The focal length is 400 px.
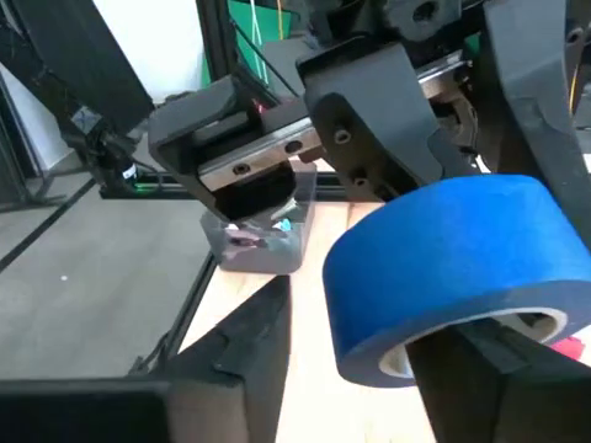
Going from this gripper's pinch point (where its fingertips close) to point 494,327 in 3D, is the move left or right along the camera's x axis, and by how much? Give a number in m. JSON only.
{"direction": "right", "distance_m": 0.022}

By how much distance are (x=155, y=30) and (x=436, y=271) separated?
3.261 metres

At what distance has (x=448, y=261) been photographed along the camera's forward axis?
0.225 feet

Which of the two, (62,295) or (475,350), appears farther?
(62,295)

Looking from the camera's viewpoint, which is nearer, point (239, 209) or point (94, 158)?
point (239, 209)

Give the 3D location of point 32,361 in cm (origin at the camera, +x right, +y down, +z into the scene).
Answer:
(-102.7, 54.7, 158.5)

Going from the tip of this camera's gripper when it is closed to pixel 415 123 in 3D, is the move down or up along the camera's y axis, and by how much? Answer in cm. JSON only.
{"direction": "up", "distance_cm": 4.4}

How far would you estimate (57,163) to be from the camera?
120.94 inches

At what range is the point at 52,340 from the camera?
1.664 m

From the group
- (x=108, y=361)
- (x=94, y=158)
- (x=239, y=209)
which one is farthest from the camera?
(x=108, y=361)

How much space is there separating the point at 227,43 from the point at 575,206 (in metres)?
0.573

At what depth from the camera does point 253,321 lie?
0.077 meters

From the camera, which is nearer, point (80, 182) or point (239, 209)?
point (239, 209)

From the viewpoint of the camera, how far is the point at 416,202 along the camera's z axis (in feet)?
0.248

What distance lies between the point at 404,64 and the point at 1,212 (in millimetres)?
3179

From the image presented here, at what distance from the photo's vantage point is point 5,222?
8.273 ft

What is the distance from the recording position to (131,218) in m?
2.398

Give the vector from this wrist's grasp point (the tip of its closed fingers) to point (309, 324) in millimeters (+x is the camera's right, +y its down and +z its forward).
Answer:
(3, 108, 382)

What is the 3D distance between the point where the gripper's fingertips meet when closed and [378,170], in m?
0.039

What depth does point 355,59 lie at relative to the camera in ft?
0.371

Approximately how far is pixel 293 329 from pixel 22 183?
2.976 meters

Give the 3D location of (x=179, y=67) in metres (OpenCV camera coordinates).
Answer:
(-0.863, -1.151, 2.988)

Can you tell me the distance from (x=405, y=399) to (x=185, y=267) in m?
1.701

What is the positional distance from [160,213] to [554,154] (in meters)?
2.471

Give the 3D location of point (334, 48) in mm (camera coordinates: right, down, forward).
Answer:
(11, -50, 114)

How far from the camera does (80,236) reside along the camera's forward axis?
2285mm

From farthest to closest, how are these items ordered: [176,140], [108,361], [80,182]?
[80,182]
[108,361]
[176,140]
